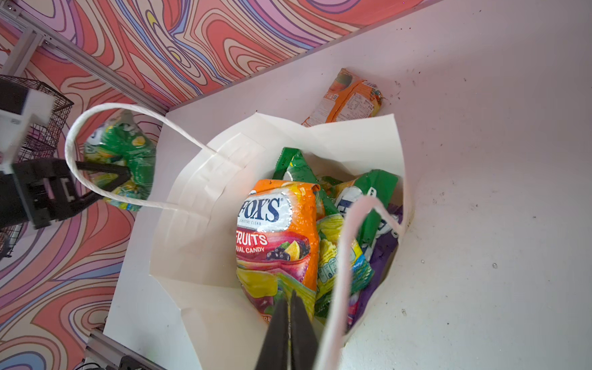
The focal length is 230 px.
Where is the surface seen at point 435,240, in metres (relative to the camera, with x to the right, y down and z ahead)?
(0.198, 0.074, 0.333)

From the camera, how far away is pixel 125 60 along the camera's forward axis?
2.276 feet

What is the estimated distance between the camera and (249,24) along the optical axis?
1.826 ft

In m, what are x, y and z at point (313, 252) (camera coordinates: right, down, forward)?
(0.015, 0.055, 0.198)

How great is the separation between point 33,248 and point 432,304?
36.17 inches

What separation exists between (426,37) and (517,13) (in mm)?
124

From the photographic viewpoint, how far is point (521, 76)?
34.6 cm

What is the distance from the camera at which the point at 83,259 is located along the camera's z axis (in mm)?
661

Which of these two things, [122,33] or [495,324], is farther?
[122,33]

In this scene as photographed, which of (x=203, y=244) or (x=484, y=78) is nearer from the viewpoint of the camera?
(x=203, y=244)

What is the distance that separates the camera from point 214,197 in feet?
0.880

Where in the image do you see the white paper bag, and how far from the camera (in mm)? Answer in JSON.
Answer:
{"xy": [199, 196], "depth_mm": 257}

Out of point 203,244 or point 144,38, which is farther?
point 144,38

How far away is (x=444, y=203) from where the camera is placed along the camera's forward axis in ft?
1.120

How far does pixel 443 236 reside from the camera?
1.083ft

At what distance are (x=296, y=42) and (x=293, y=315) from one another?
2.109 feet

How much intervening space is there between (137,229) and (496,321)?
2.843ft

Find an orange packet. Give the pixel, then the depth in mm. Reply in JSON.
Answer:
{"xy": [349, 98], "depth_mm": 427}

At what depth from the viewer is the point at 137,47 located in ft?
2.121
